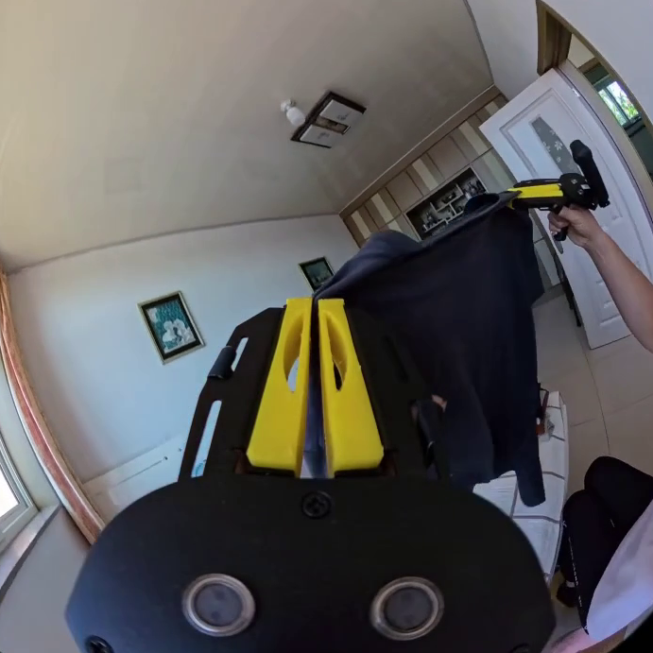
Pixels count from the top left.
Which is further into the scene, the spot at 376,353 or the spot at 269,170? The spot at 269,170
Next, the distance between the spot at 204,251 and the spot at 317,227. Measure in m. 1.96 metres
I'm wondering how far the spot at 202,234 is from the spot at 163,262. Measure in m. 0.60 metres
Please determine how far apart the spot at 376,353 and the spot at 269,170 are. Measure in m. 2.89 metres
